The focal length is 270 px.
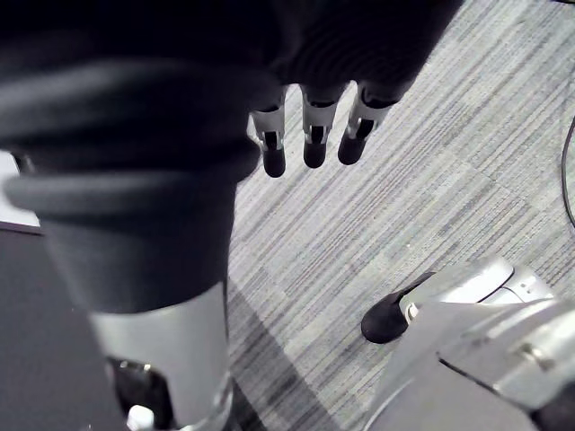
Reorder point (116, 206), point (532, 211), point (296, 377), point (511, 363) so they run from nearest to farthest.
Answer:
point (116, 206) → point (511, 363) → point (532, 211) → point (296, 377)

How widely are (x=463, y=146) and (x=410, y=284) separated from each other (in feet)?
1.032

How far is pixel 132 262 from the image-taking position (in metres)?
0.061

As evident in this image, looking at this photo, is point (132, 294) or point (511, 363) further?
point (511, 363)

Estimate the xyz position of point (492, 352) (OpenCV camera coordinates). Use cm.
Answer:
(11.1, 6.6, 14.1)

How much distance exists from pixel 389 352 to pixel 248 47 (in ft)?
2.093

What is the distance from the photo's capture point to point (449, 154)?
588 mm

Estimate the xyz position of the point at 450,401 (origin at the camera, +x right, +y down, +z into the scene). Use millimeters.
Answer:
(83, 86, 132)

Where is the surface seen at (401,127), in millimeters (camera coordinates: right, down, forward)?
(282, -229, 630)

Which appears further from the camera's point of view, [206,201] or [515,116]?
[515,116]

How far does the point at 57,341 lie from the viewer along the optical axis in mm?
320

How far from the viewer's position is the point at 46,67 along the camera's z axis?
41 mm

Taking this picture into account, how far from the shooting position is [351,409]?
570 millimetres

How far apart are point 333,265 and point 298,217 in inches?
5.80

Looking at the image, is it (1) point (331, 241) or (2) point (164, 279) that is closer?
(2) point (164, 279)

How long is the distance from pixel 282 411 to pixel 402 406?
1.865 ft

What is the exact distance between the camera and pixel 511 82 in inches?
22.18

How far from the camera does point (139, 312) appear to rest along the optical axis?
6.8 cm

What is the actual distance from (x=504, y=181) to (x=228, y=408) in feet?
2.193

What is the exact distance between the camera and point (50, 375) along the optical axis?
291mm

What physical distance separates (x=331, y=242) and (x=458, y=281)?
0.325 m

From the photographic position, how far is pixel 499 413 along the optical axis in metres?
0.108

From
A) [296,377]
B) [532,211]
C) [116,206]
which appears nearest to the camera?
[116,206]
